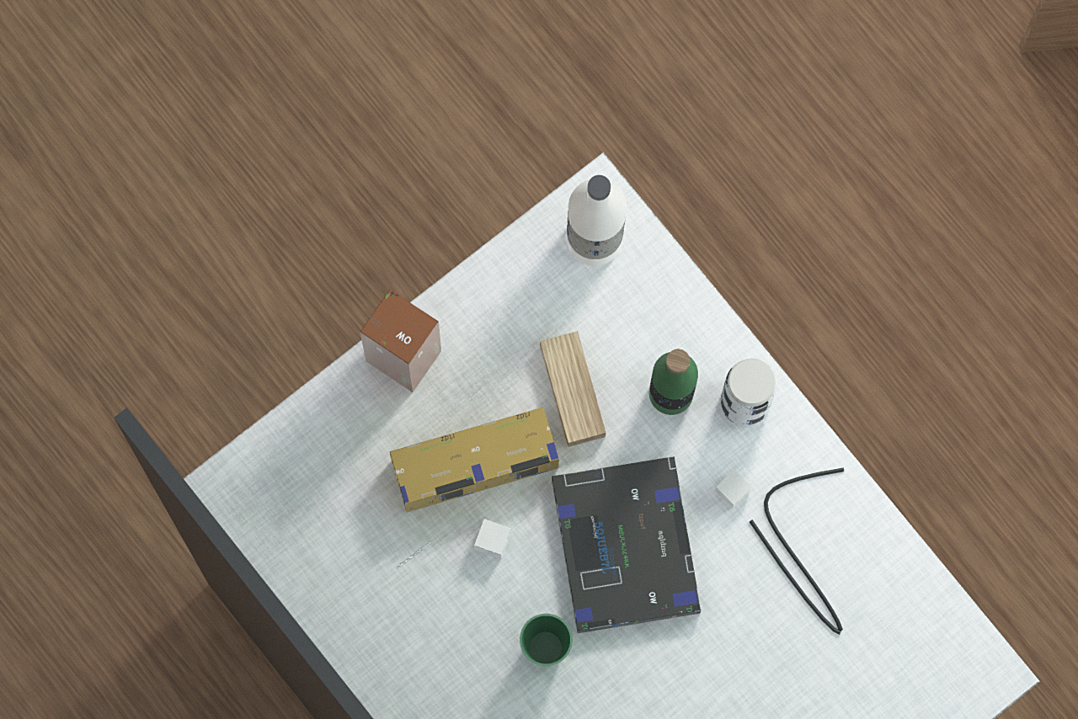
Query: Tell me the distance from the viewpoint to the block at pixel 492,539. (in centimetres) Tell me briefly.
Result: That's 519 cm.
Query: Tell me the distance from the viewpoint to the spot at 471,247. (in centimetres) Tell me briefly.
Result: That's 626 cm.
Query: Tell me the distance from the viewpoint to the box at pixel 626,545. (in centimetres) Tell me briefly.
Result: That's 520 cm.
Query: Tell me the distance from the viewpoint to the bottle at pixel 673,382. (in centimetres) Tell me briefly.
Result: That's 510 cm.
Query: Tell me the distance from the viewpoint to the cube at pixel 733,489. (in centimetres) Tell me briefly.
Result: That's 521 cm.
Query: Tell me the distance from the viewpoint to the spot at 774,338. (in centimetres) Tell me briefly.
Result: That's 623 cm.
